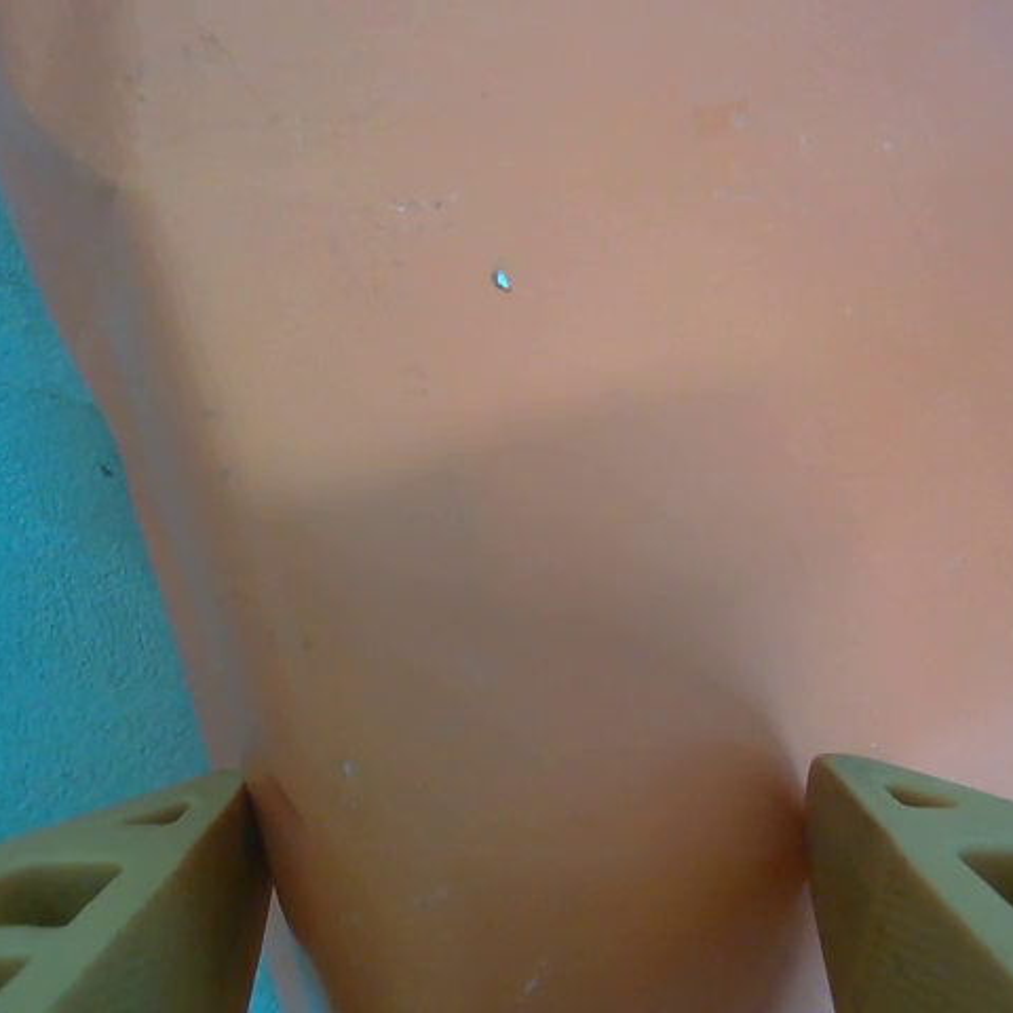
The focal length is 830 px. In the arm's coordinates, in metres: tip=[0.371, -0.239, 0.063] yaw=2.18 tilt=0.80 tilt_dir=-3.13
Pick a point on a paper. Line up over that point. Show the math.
Paper: pixel (553, 425)
Going straight down, the gripper lands at: (530, 801)
Error right in the picture: about -0.002 m
Error up in the picture: about 0.042 m
Picture right, in the arm's axes = (cos(yaw), sin(yaw)) = (cos(2.18), sin(2.18)) = (-0.572, 0.820)
Picture up, in the arm's axes = (-sin(yaw), cos(yaw)) = (-0.820, -0.572)
Move = error right * picture right + error up * picture up = -0.002 * (-0.572, 0.820) + 0.042 * (-0.820, -0.572) = (-0.033, -0.026) m
New position = tip + move = (0.371, -0.239) + (-0.033, -0.026) = (0.338, -0.265) m
Distance to move = sqrt((-0.033)^2 + (-0.026)^2) = 0.042 m
Lined up before moving (within 0.02 m)? 0.042 >= 0.02, so no
